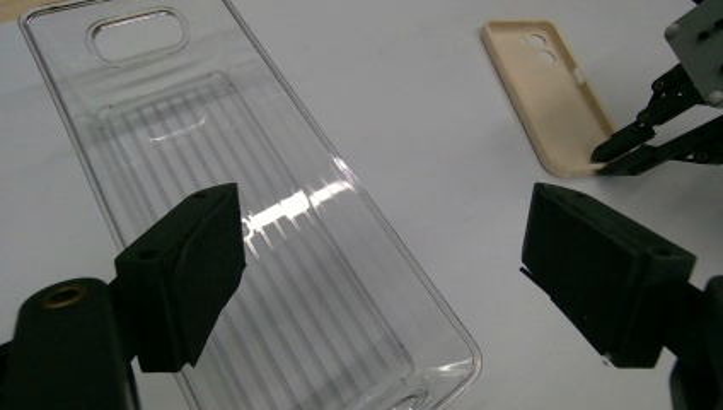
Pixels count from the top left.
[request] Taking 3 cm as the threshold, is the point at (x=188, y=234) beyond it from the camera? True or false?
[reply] true
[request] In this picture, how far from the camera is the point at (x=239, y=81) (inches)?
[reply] 10.8 in
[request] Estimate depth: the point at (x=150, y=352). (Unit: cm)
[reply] 7.0 cm
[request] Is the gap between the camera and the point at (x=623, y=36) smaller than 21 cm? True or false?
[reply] false
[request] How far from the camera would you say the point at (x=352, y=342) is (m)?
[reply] 0.209 m
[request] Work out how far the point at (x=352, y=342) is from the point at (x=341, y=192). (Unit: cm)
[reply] 9.6 cm
